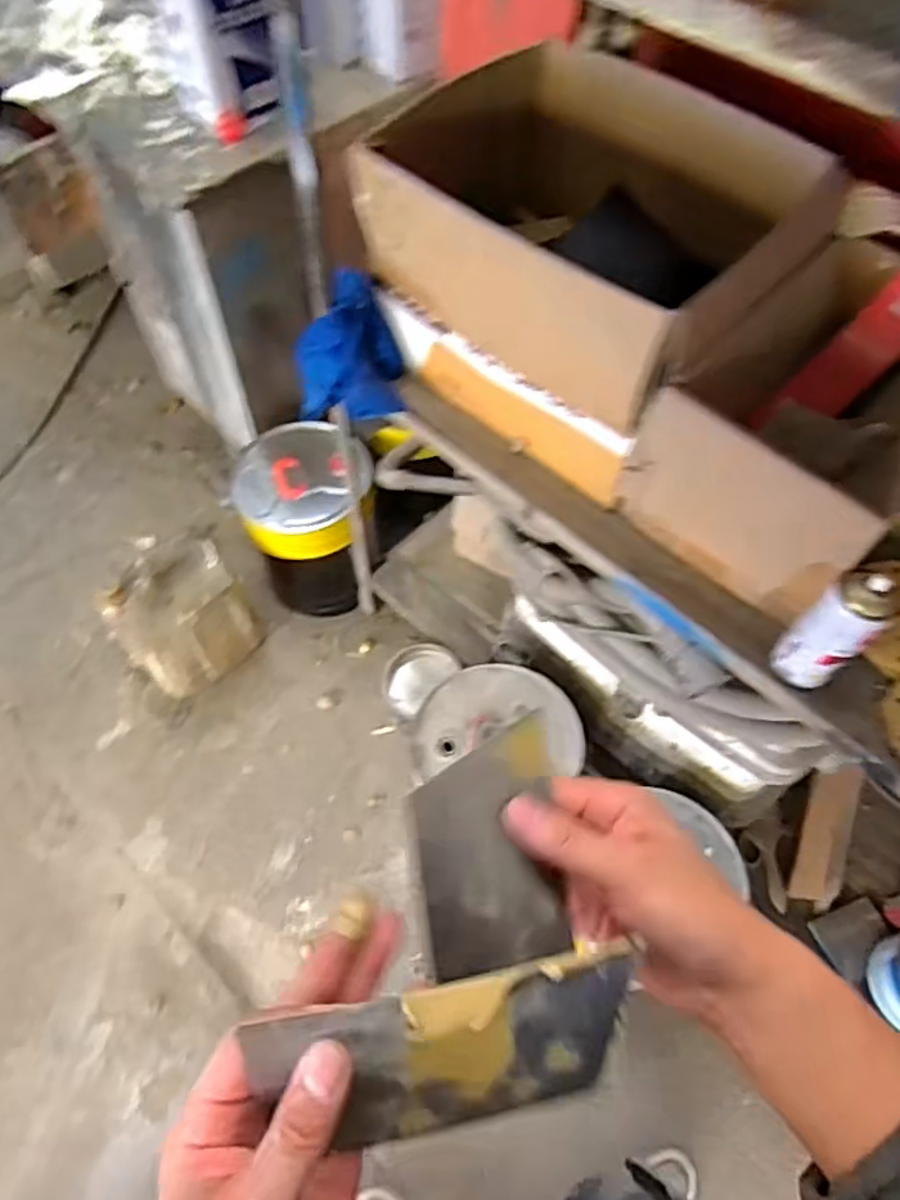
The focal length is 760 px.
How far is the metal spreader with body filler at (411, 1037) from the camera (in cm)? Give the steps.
Edge pixels: (247, 1082), (624, 1001)
Actual size ≈ 13.9 cm
Size in the image = √((624 − 247)² + (1082 − 1001)²) = 386 px
Depth = focal length × actual size ÷ size in the image = 760 × 13.9 ÷ 386 = 27.4 cm
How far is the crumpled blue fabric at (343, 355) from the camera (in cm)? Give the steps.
Edge pixels: (351, 267), (351, 421)
Actual size ≈ 20.7 cm
Size in the image = 421 − 267 = 154 px
Depth = focal length × actual size ÷ size in the image = 760 × 20.7 ÷ 154 = 102.2 cm
